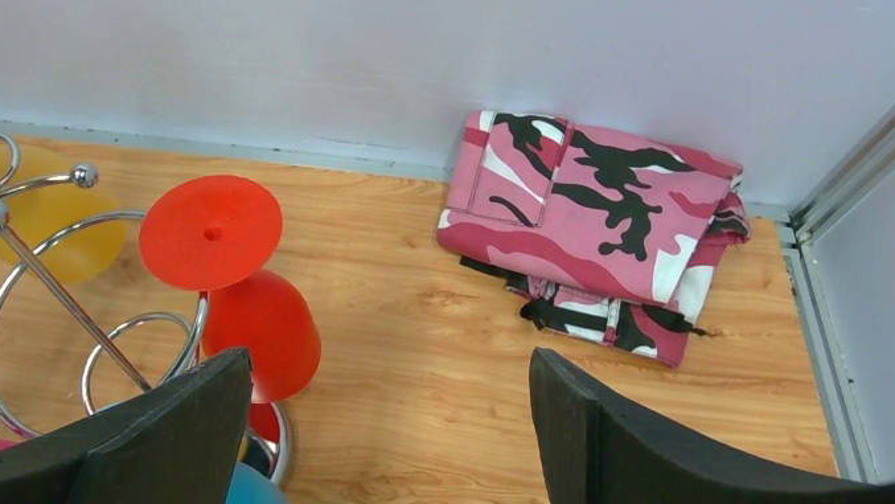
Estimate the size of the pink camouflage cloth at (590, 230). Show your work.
Real size ~ 26.0 cm
Endpoints: (450, 190), (715, 267)
Apparent size = sqrt((715 - 450)**2 + (267 - 190)**2) = 276 px
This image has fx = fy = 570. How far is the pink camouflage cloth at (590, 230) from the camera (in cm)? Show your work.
Distance = focal length * real size / apparent size = 570 * 26.0 / 276 = 53.7 cm
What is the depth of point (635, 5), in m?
0.480
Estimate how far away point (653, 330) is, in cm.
52.4
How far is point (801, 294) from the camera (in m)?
0.601
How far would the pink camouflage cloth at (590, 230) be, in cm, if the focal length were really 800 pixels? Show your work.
Distance = focal length * real size / apparent size = 800 * 26.0 / 276 = 75.4 cm
